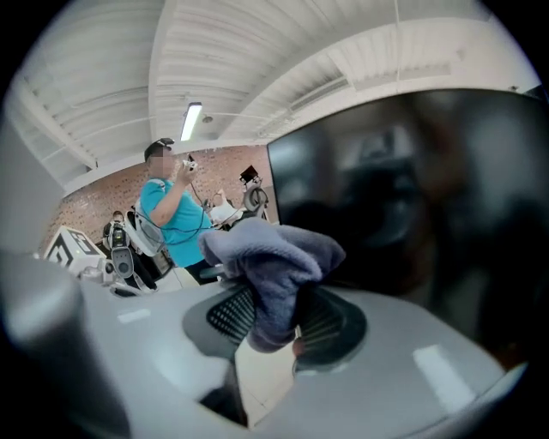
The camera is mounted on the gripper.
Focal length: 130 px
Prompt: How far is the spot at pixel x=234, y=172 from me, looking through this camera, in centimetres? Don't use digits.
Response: Three hundred fifty-one centimetres.

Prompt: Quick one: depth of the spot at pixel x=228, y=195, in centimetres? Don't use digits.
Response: Three hundred forty centimetres.

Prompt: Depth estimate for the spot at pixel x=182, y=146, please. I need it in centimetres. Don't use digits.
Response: Two hundred fifty-four centimetres.

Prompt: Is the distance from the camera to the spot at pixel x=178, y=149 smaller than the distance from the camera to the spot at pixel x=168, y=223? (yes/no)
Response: No.

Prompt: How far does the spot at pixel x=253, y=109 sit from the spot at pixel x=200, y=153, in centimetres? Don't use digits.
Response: One hundred seventy-two centimetres.

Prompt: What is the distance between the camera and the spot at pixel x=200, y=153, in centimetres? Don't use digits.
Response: Two hundred eighty-eight centimetres.

